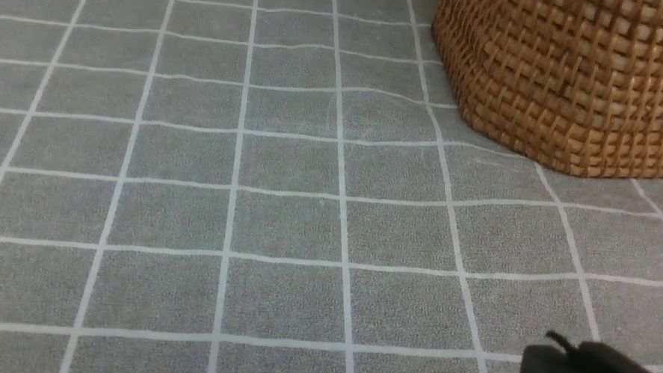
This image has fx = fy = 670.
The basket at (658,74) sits 0.29 meters from the camera.
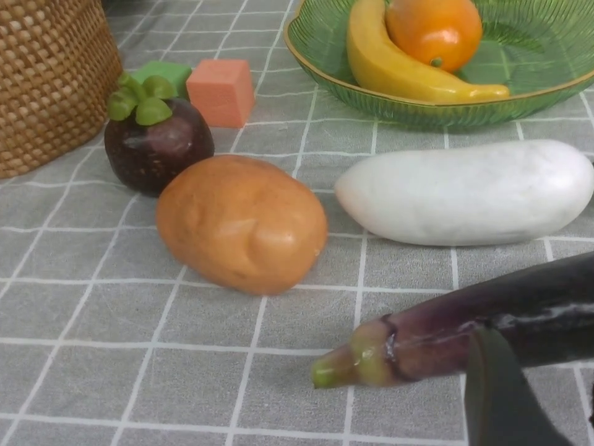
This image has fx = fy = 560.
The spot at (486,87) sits 0.37 meters from the camera.
